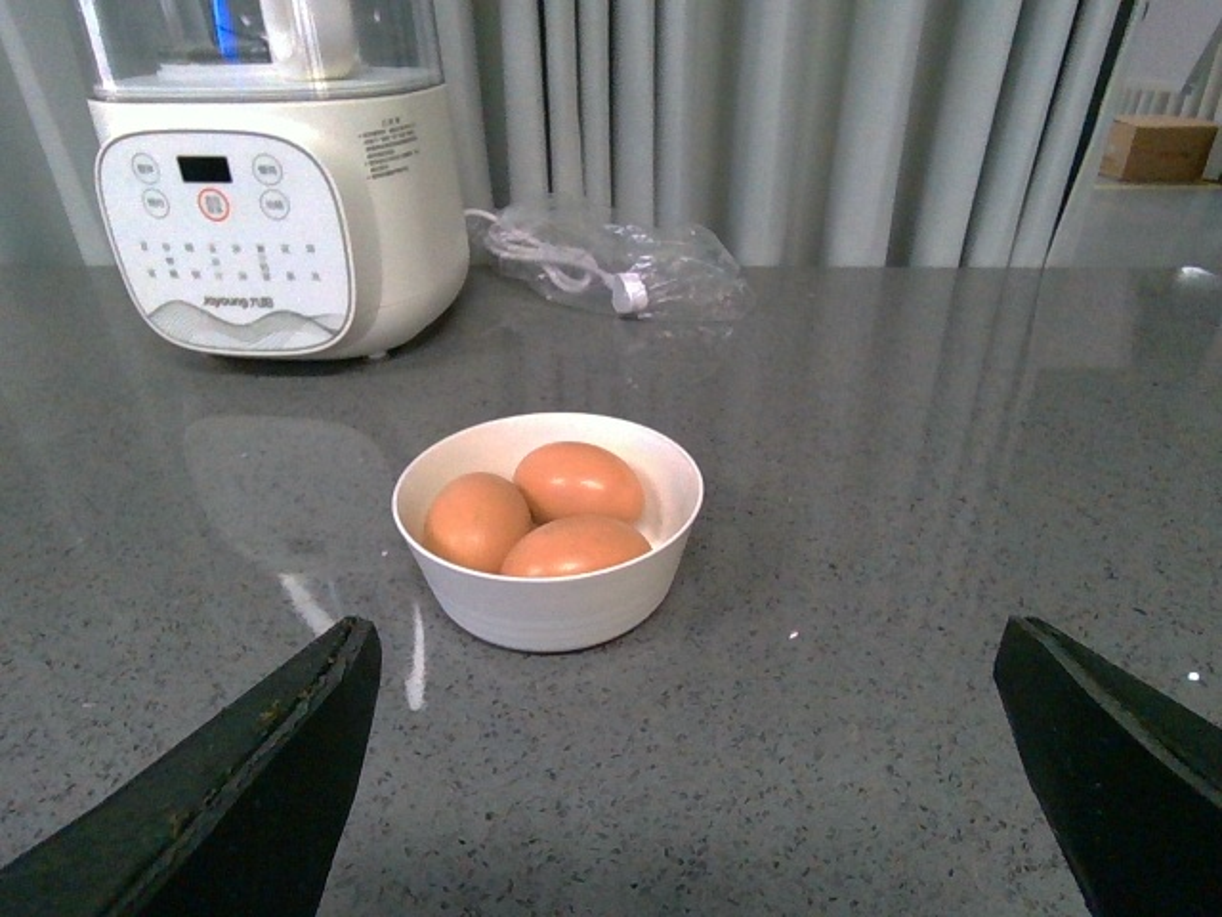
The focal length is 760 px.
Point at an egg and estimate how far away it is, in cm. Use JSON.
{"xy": [566, 478], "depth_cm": 31.1}
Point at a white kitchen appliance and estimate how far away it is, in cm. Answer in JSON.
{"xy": [277, 172], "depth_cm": 41.9}
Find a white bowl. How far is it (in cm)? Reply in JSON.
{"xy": [566, 612], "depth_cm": 25.6}
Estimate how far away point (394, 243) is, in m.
0.473
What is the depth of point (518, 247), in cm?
66.3
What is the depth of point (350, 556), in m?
0.331
